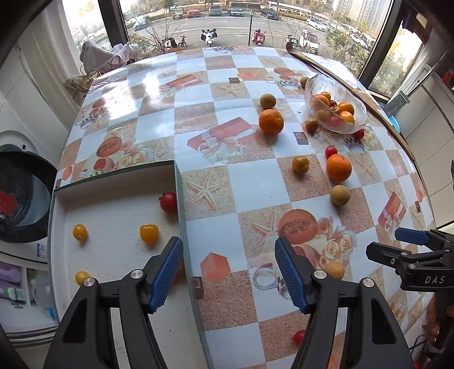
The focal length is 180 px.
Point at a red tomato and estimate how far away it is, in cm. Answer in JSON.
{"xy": [167, 200], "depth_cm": 17.6}
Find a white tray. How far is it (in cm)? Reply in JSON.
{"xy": [112, 204], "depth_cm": 19.0}
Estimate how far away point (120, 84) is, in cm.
29.9
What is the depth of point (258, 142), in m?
0.232
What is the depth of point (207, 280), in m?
0.167
